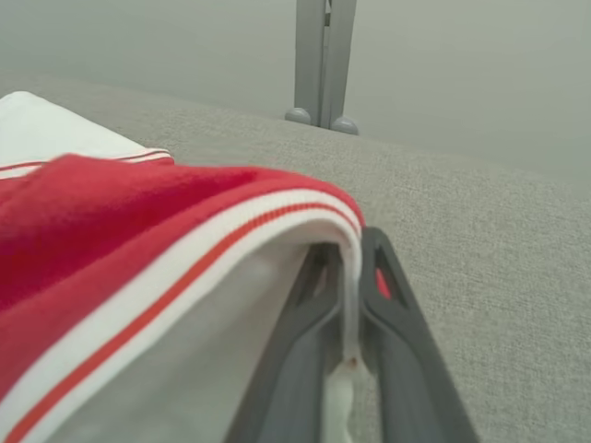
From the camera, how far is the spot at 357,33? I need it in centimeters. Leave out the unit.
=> 57.5
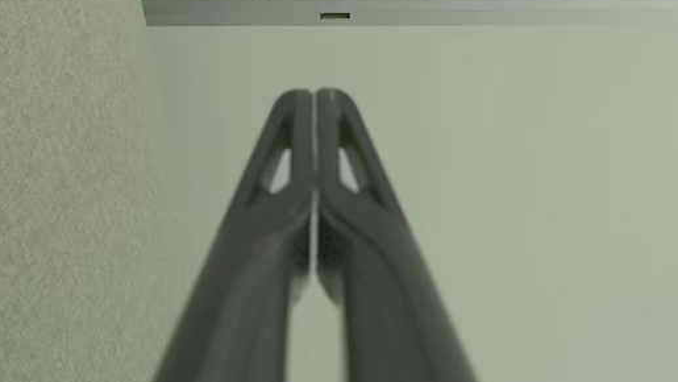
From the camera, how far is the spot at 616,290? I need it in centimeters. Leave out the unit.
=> 99.1
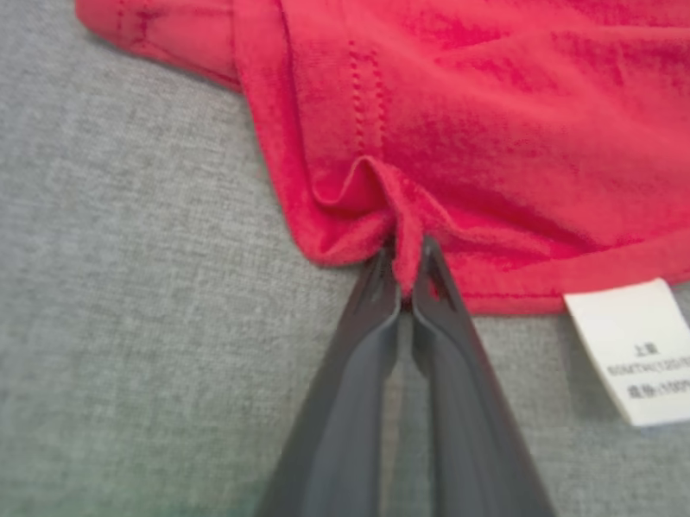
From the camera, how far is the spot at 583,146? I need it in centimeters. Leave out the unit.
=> 9.9
